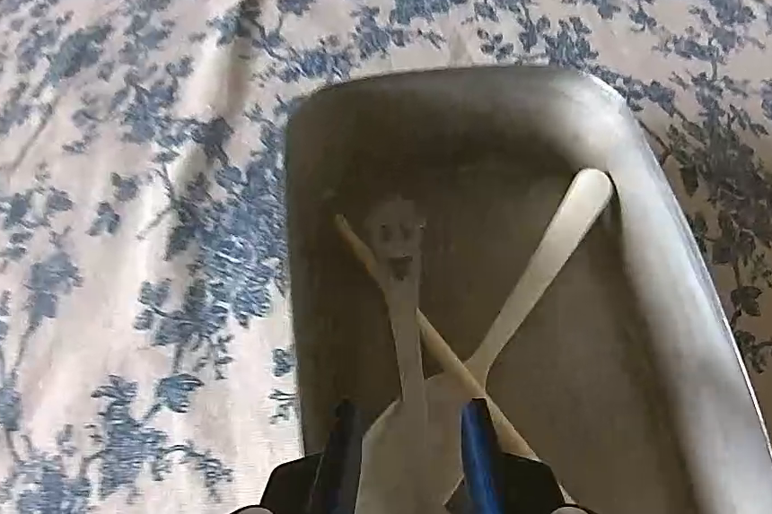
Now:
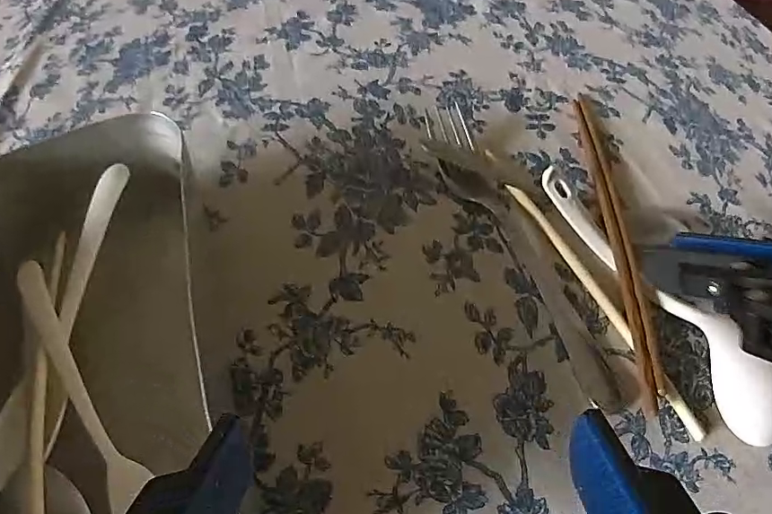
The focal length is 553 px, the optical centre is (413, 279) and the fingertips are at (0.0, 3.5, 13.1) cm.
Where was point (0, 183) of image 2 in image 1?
[336, 114]
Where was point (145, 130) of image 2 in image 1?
[557, 90]
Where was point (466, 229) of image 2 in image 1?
out of view
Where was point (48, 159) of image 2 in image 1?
[416, 94]
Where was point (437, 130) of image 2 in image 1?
out of view
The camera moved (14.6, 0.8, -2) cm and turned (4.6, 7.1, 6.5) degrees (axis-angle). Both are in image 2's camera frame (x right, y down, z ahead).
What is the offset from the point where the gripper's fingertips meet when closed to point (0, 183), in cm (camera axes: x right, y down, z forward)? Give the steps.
Same point in image 1: (336, 114)
Lens distortion: too large to triangulate
Depth ≈ 21.0 cm
Right of the camera ≈ -20.0 cm
Down from the camera ≈ -4.7 cm
Offset = (right, down, depth) - fingertips = (-20.0, -4.7, 21.0) - (0.0, 3.5, 13.1) = (-20.0, -8.2, 7.9) cm
Between the fingers? no
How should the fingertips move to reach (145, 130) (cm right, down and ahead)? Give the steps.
Same point in image 1: (557, 90)
Lens distortion: too large to triangulate
Depth ≈ 22.6 cm
Right of the camera ≈ -12.3 cm
Down from the camera ≈ -6.8 cm
Offset = (right, down, depth) - fingertips = (-12.3, -6.8, 22.6) - (0.0, 3.5, 13.1) = (-12.3, -10.3, 9.5) cm
Between the fingers? no
